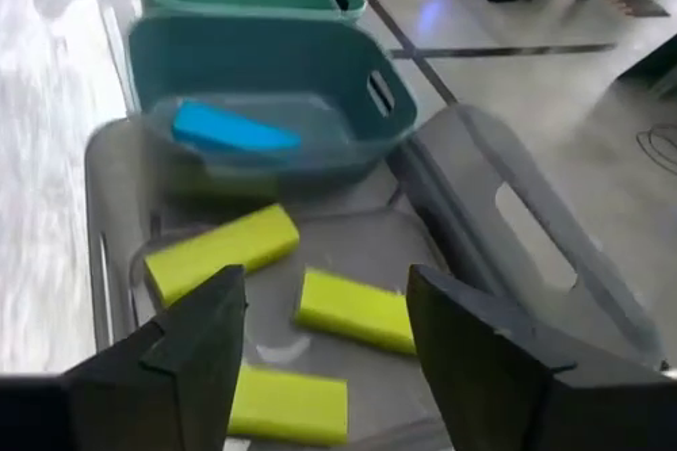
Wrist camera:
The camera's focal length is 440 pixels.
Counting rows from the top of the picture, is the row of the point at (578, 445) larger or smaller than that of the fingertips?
The row number is larger for the point at (578, 445).
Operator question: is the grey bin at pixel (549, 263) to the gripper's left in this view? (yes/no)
No.
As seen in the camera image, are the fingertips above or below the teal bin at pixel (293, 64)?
In the camera image, the fingertips are below the teal bin at pixel (293, 64).
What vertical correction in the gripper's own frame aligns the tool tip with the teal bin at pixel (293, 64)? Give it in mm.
For the arm to point straight at the teal bin at pixel (293, 64), its up/down shift in the end effector's frame is 46 millimeters up.
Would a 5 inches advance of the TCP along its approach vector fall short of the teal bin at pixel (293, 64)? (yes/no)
Yes.
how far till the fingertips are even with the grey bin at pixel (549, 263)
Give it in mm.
Along the tool axis, the grey bin at pixel (549, 263) sits beyond the tool tip by 89 millimeters.
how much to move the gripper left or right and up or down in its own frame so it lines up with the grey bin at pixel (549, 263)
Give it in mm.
To center the grey bin at pixel (549, 263) on the tool axis, the gripper moves 116 millimeters right and 38 millimeters down.
